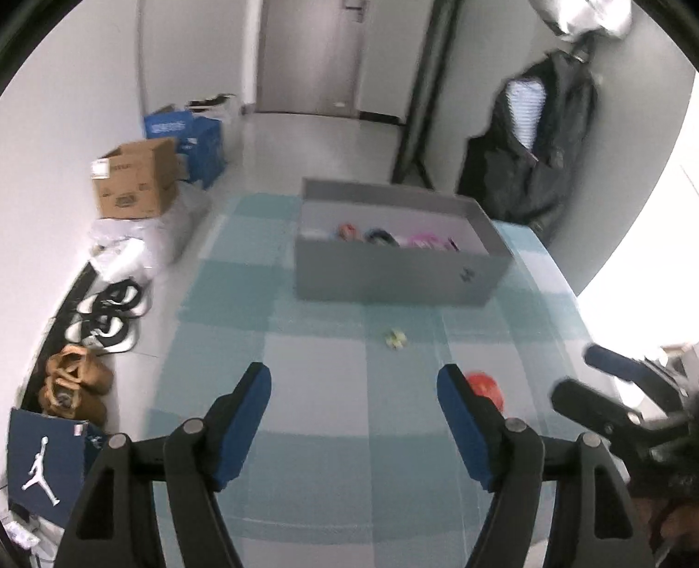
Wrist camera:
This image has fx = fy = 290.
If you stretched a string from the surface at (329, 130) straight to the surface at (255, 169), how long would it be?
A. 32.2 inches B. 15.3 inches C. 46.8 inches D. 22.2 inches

A. 32.2 inches

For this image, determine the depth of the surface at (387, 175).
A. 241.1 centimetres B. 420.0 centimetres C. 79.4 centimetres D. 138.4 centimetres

D. 138.4 centimetres

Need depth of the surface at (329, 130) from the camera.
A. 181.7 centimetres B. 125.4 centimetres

A. 181.7 centimetres

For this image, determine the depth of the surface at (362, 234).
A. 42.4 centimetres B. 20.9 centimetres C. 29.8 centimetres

C. 29.8 centimetres

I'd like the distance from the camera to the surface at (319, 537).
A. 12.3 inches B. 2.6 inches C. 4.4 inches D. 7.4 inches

C. 4.4 inches

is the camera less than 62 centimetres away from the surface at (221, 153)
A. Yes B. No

B. No

